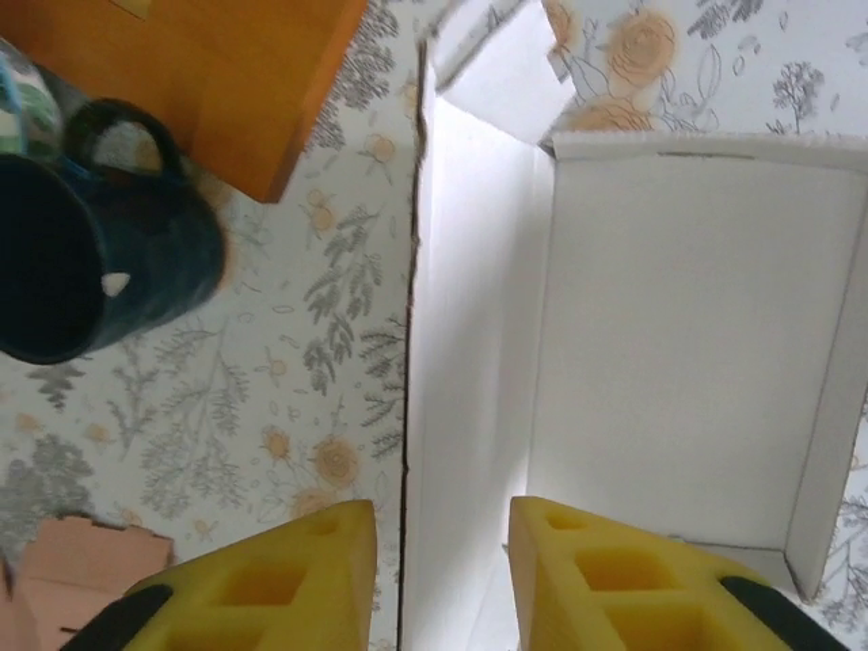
**How far do the fingertips need to slide left or right to match up with the cardboard @ (79, 566)? Give it in centimetres.**
24.1 centimeters to the left

**how far r the fingers from the paper box @ (640, 326)
Give it in centimetres.**
Approx. 18.2 centimeters

**teleop check: sideways distance from claw to the dark mug @ (113, 251)? Give it in centimetres.**
13.2 centimeters to the left

**What forward advance puts the fingertips level with the cardboard @ (79, 566)? Give it in centimetres.**
Approx. 18.2 centimeters

**What's the remaining forward stroke to the dark mug @ (113, 251)? Give it in centimetres.**
Approx. 13.8 centimeters

